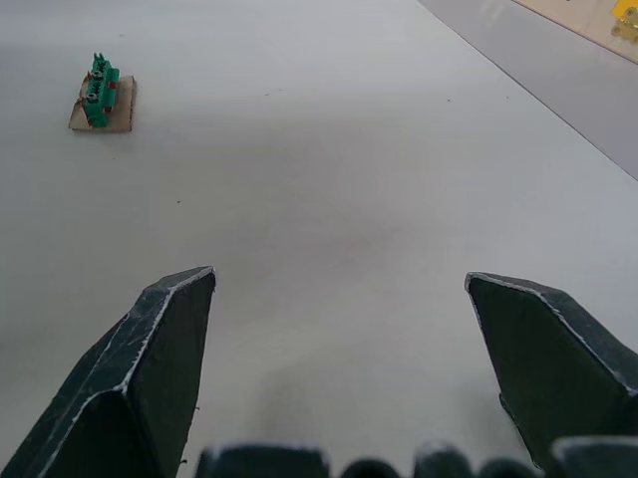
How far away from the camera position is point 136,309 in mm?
71

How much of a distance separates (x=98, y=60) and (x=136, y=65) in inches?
1.19

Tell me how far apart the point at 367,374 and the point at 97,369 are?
0.09 meters

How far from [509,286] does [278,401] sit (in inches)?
3.02

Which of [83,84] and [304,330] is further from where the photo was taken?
[83,84]

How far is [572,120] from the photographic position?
279 millimetres

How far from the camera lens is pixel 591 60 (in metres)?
0.35

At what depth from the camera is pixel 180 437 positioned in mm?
75

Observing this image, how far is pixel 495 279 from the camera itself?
9.1 centimetres

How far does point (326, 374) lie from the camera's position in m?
0.13

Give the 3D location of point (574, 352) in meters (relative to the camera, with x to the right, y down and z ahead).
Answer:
(0.042, 0.019, 0.066)

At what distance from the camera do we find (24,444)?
53 mm

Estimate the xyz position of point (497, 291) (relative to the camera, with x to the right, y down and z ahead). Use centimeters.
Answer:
(4.0, 1.2, 9.0)

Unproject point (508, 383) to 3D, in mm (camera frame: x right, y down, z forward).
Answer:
(42, 33, 88)

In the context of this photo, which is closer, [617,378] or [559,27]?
[617,378]

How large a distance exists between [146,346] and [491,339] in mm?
77

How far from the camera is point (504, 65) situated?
0.32 meters

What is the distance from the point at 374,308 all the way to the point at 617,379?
96mm

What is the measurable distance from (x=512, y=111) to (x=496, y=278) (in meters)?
0.23

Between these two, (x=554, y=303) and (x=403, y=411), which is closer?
(x=554, y=303)

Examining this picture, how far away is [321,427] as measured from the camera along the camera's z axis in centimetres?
11.9

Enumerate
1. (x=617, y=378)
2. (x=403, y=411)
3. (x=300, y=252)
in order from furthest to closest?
(x=300, y=252)
(x=403, y=411)
(x=617, y=378)

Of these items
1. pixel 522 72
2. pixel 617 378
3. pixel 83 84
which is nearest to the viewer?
pixel 617 378
